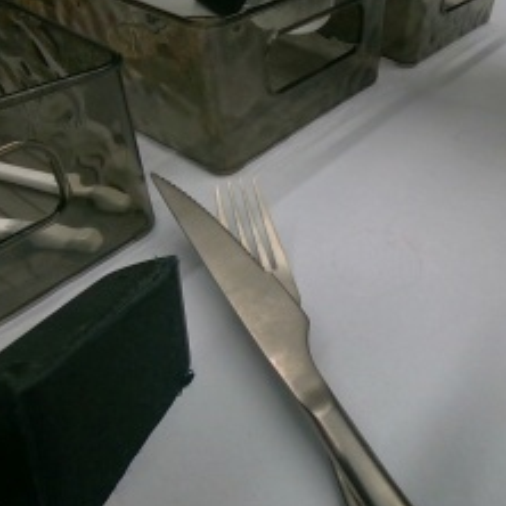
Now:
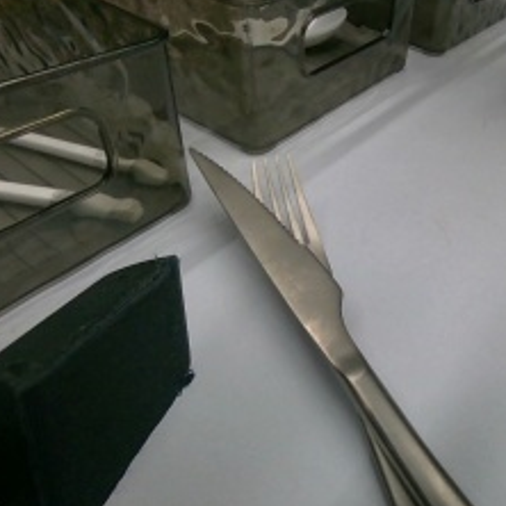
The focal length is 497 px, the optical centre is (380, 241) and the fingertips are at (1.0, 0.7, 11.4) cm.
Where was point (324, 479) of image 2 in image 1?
out of view
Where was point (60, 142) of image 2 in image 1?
[19, 169]
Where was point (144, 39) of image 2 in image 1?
[97, 65]
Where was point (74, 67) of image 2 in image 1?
[20, 97]
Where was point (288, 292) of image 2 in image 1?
[252, 324]
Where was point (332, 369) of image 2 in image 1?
[298, 405]
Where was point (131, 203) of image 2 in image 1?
[89, 233]
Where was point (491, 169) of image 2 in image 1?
[465, 183]
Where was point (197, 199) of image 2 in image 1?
[161, 224]
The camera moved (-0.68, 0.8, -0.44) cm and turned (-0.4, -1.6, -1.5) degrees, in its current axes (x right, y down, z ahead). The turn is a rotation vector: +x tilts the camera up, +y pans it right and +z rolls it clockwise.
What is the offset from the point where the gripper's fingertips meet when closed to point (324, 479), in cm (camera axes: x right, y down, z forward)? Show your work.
In image 1: out of view, so can't triangulate
Estimated depth ≈ 14.9 cm
Right of the camera = (x - centre x) × depth / focal length = (324 - 380) × 14.9 / 497 = -1.7 cm
Down from the camera = (y - centre y) × depth / focal length = (479 - 241) × 14.9 / 497 = 7.1 cm
Offset = (right, down, depth) - fingertips = (-1.7, 7.1, 14.9) - (1.0, 0.7, 11.4) = (-2.7, 6.4, 3.5) cm
Between the fingers? no
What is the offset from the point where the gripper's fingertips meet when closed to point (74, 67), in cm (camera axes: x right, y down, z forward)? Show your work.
In image 1: (20, 97)
Lens distortion: small
Corrected for the turn = (20, 97) rotated by (0.4, 1.6, 1.5) degrees = (44, 87)
Parallax in x = 44 - 74 = -30 px
Pixels from centre = 44 - 380 = -336 px
Depth = (focal length × move right - pixels from centre × move ahead) / parallax = (497 × (-0.68) - (-336) × (-0.44)) / (-30) = (-337.96 - 147.84) / (-30) = -485.8 / (-30) = 16.2 cm
Right of the camera ≈ -10.1 cm
Down from the camera ≈ -5.8 cm
Offset = (right, down, depth) - fingertips = (-10.1, -5.8, 16.2) - (1.0, 0.7, 11.4) = (-11.1, -6.5, 4.8) cm
Between the fingers? no
